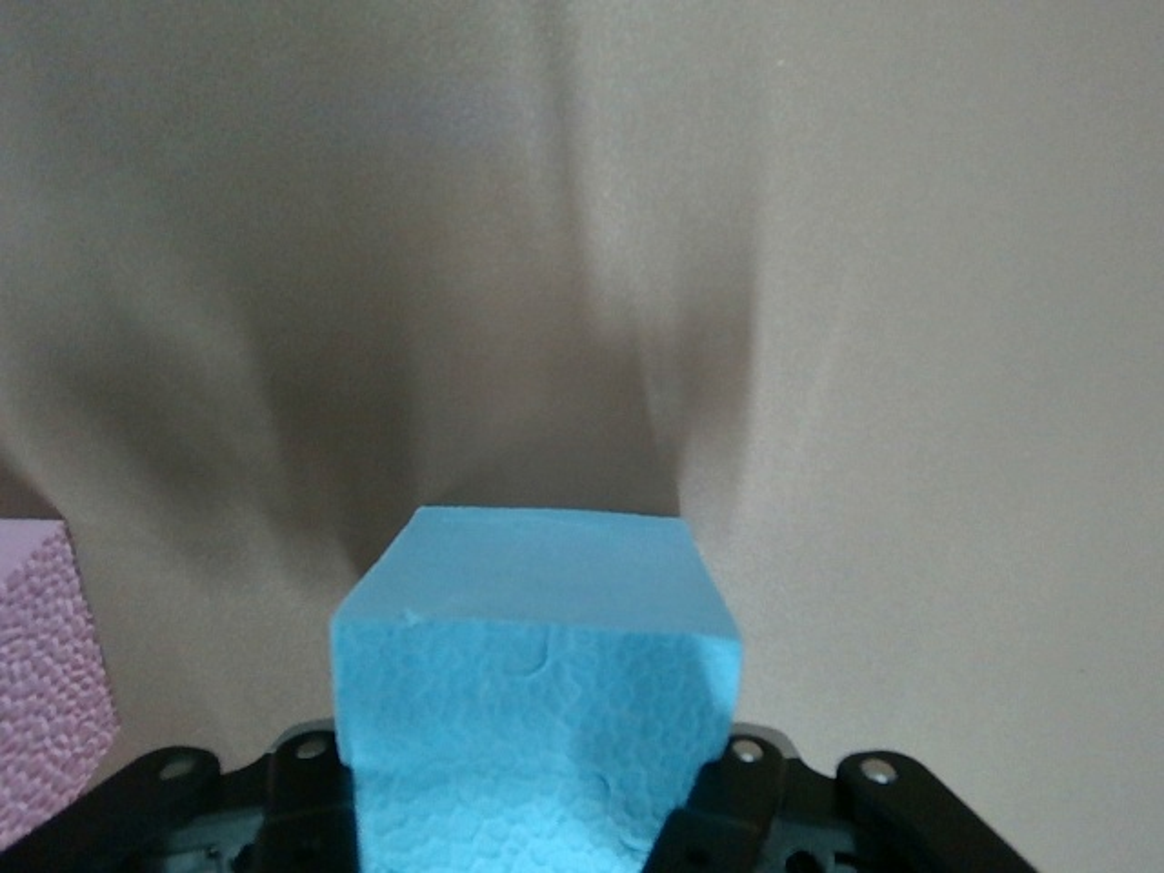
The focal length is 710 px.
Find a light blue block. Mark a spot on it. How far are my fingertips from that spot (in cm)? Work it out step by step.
Where the fingertips would meet: pixel (543, 710), depth ≈ 16.4 cm
Light blue block: pixel (535, 662), depth ≈ 10.0 cm
Ahead = object depth - fingertip depth = 10.0 - 16.4 = -6.4 cm
Right of the fingertips ≈ 0.3 cm
Down from the fingertips ≈ -3.1 cm
Straight-line distance = sqrt(ahead^2 + right^2 + down^2) = sqrt((-6.4)^2 + 0.3^2 + (-3.1)^2) = 7.1 cm
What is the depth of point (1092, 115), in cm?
13.2
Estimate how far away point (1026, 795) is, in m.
0.225
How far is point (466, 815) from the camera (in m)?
0.106
